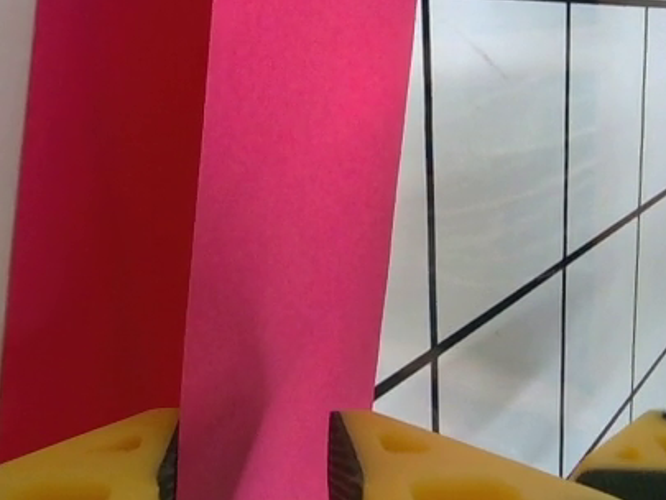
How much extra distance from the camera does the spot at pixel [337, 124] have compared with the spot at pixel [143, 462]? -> 44 mm
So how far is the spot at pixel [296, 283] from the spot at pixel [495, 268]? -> 122 mm
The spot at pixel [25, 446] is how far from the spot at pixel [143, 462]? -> 33 mm
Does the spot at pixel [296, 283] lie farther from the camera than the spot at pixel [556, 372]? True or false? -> False
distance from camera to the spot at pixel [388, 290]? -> 169 mm
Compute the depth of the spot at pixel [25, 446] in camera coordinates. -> 95 mm
